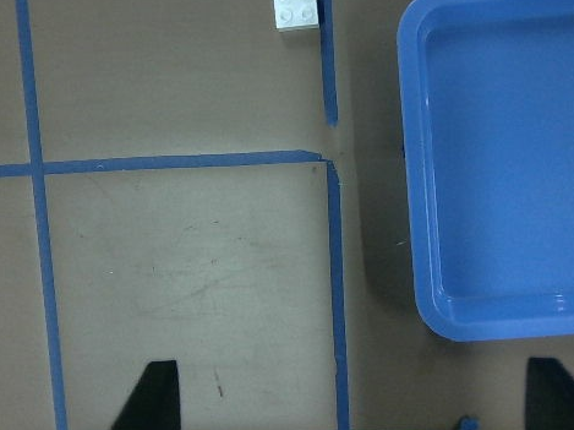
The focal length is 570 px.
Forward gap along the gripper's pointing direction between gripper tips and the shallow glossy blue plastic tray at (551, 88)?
Approximately 28.8 centimeters.
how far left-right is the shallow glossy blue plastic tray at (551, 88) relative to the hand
For the shallow glossy blue plastic tray at (551, 88): 17.4 centimeters right.
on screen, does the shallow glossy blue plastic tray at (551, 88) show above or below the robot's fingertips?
In the photo, the shallow glossy blue plastic tray at (551, 88) is above the robot's fingertips.
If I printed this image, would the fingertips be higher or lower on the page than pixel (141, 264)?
In the image, the fingertips appear lower than pixel (141, 264).
